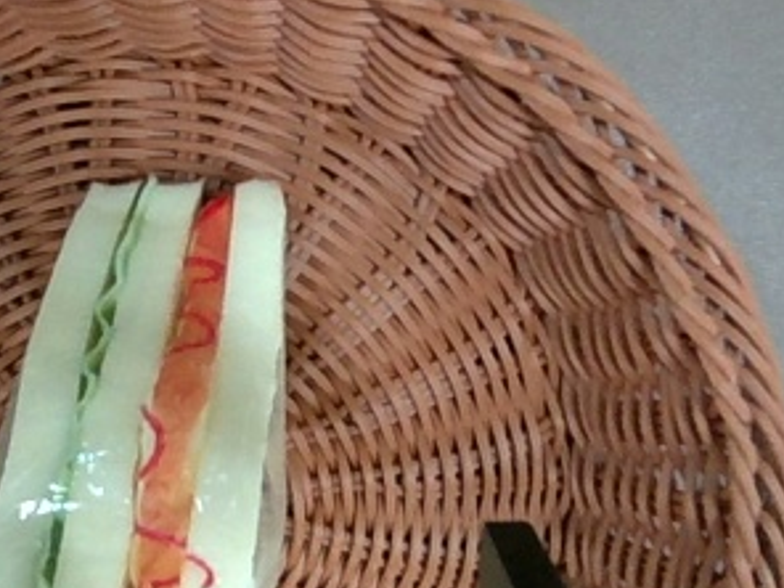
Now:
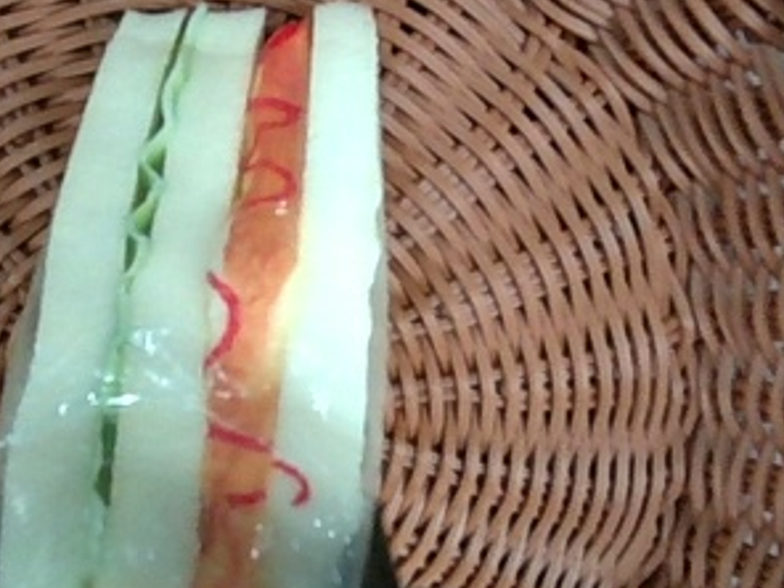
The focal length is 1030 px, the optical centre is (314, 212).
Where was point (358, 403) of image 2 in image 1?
[254, 508]
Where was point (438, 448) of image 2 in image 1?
[350, 530]
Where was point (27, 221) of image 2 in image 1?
[12, 347]
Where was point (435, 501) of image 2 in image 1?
[349, 573]
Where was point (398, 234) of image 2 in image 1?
[312, 357]
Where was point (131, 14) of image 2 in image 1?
[95, 184]
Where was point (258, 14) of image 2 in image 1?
[196, 185]
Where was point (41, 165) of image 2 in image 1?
[23, 303]
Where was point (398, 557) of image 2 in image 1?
out of view
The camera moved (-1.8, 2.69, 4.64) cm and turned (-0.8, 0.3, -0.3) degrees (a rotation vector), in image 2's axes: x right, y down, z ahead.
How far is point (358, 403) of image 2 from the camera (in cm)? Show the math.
Same point in image 1: (254, 508)
Lens distortion: small
Without the rotation = (254, 508) rotated by (0.8, -0.3, 0.3) degrees = (247, 492)
Disparity in x = 247 - 358 = -111 px
Pixels from centre = 247 - 314 = -67 px
Depth = (focal length * move right - pixels from centre * move ahead) / disparity = (1030 * (-1.8) - (-67) * 4.64) / (-111) = (-1854 - (-310.88)) / (-111) = -1543.12 / (-111) = 13.9 cm
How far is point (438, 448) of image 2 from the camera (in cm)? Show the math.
Same point in image 1: (350, 530)
Lens distortion: small
Without the rotation = (350, 530) rotated by (0.8, -0.3, 0.3) degrees = (343, 514)
Disparity in x = 343 - 438 = -95 px
Pixels from centre = 343 - 314 = 29 px
Depth = (focal length * move right - pixels from centre * move ahead) / disparity = (1030 * (-1.8) - 29 * 4.64) / (-95) = (-1854 - 134.56) / (-95) = -1988.56 / (-95) = 20.9 cm
